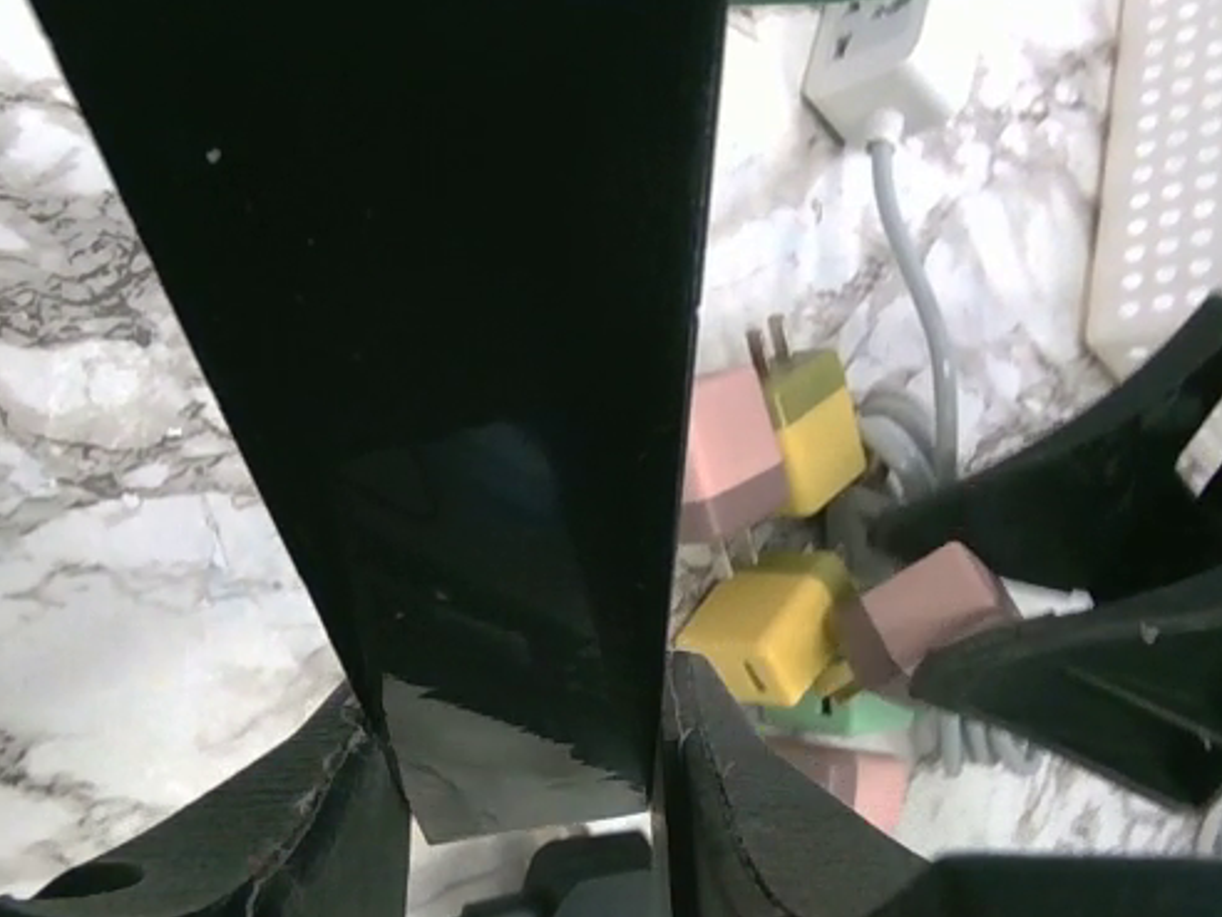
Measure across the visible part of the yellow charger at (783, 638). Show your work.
True size ~ 4.1 cm
Endpoints: (738, 573), (816, 685)
Size in the image = sqrt((816 - 738)**2 + (685 - 573)**2) = 136 px
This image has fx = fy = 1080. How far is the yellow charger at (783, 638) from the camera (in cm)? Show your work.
Distance = focal length * true size / size in the image = 1080 * 4.1 / 136 = 32.6 cm
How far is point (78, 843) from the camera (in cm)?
22.1
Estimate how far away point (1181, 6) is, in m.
0.55
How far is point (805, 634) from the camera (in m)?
0.32
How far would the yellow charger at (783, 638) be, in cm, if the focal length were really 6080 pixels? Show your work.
Distance = focal length * true size / size in the image = 6080 * 4.1 / 136 = 183.3 cm
